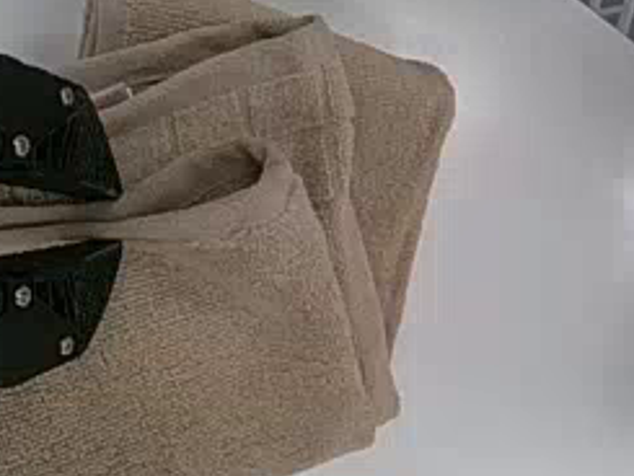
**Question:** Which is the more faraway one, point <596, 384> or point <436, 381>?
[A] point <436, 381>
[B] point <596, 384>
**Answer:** B

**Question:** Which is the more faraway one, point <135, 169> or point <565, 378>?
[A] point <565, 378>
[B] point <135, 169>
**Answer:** A

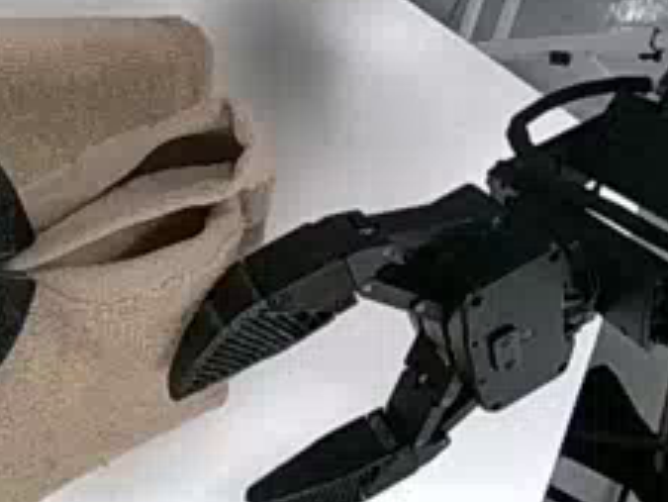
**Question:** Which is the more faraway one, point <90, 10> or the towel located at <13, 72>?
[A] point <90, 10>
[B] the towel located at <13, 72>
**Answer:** A

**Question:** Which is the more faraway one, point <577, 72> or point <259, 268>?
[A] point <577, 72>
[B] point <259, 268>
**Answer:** A

